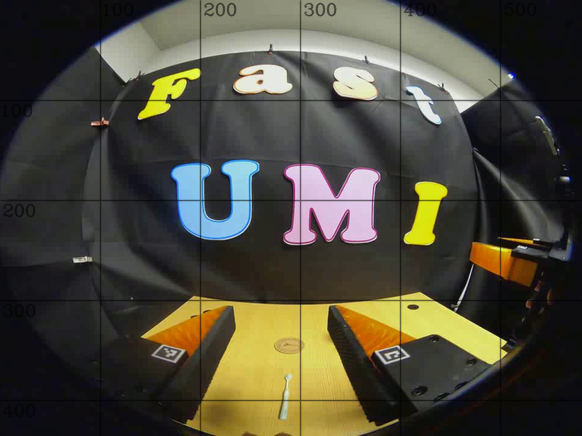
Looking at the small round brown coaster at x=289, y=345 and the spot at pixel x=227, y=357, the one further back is the small round brown coaster at x=289, y=345.
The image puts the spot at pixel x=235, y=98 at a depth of 0.636 m.
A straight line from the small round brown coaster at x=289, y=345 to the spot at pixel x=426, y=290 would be 0.759 m long.
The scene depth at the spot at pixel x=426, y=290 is 0.751 m.
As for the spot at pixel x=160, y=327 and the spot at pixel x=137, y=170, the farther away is the spot at pixel x=137, y=170.
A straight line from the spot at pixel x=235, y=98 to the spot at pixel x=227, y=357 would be 1.031 m long.
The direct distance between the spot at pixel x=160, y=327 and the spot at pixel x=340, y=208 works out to 0.803 m.
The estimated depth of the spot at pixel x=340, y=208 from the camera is 0.688 m.
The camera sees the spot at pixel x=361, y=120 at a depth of 0.664 m.
